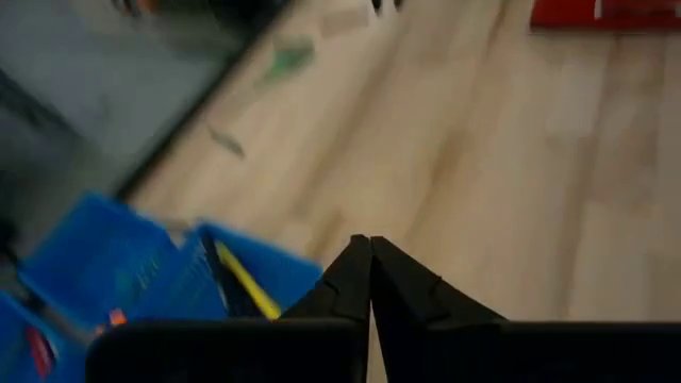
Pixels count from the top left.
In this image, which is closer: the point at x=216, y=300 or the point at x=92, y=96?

the point at x=216, y=300

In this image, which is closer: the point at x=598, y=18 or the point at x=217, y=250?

the point at x=217, y=250

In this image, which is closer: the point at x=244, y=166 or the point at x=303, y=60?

the point at x=244, y=166

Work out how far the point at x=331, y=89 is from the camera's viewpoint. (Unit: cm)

48.6 centimeters

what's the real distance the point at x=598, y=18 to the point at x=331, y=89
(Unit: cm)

33.4 centimeters

